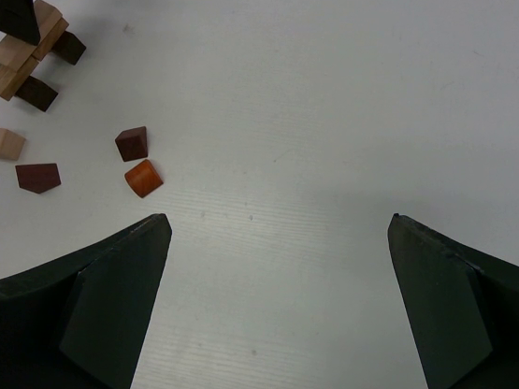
Is the light tan wooden block at pixel 0,142 positioned to the left or right of the gripper in this frame? Use a full sentence.
To bring the tool in line with the light tan wooden block at pixel 0,142, nudge it left.
How far are the fingers' ends from the reddish-brown block at pixel 131,142? Use a full sentence.
The distance separating the reddish-brown block at pixel 131,142 from the fingertips is 31.3 centimeters.
sideways offset the brown cube at pixel 143,178 vs gripper
Use a full sentence.
The left/right gap between the gripper fingers and the brown cube at pixel 143,178 measures 14.5 centimeters to the left.
Would the gripper still be short of the light tan wooden block at pixel 0,142 after advancing 10 centimeters in the direction it points?
yes
If the end effector travels 35 centimeters straight along where it's pointed, does it stop short of the brown cube at pixel 143,178?
no
